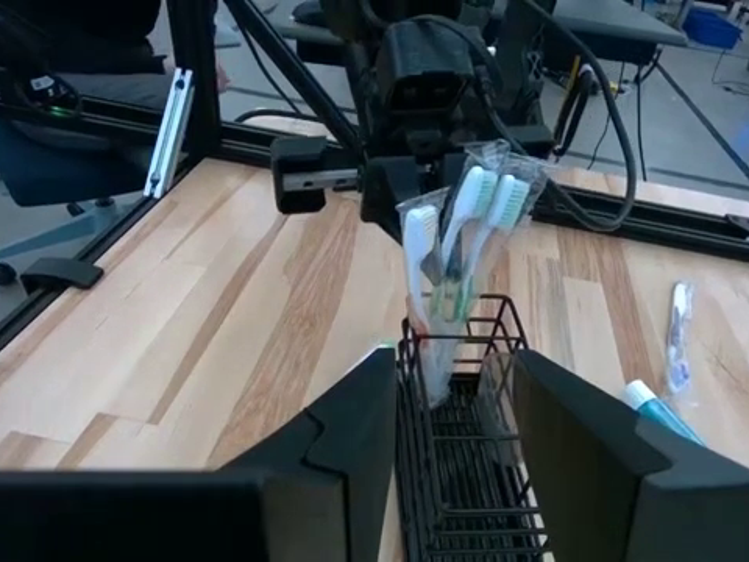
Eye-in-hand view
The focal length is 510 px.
Need depth of the toothbrush near (423, 217) from the camera. In centimeters, please. No need to be exact.
=> Approximately 28 cm
hand lined up w/ the toothbrush near (423, 217) to within 2 cm? Yes or no?
=> Yes
